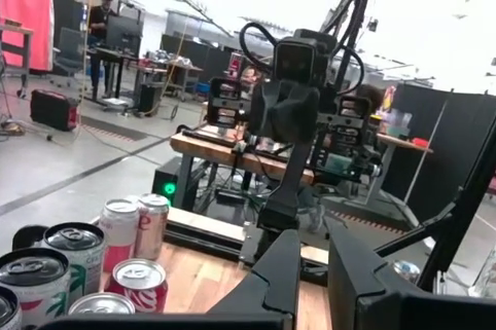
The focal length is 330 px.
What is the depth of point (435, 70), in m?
4.61
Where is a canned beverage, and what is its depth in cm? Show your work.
Pixel: (138, 282)
Edge pixels: (111, 279), (167, 290)
Span in the image = sqrt((167 - 111)^2 + (290 - 279)^2) = 57 px
True span ≈ 5.9 cm
Distance = focal length * true span / span in the image = 330 * 5.9 / 57 = 34.2 cm
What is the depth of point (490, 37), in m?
4.16
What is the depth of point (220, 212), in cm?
266.1
